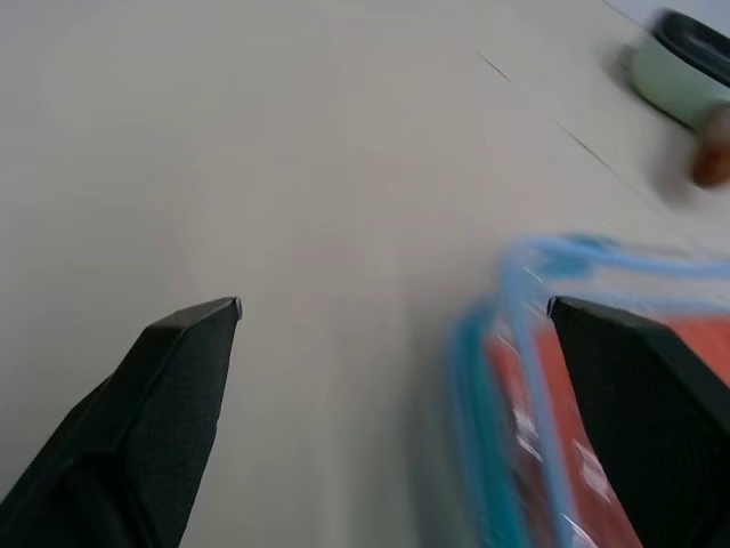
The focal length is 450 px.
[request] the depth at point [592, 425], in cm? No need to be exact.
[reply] About 8 cm
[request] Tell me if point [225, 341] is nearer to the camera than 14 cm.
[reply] Yes
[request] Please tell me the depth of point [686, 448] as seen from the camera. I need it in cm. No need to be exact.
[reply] About 6 cm
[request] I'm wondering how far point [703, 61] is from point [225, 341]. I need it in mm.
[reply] About 463 mm
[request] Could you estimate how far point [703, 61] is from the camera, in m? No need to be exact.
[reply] About 0.37 m
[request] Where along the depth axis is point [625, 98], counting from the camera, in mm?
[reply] About 392 mm
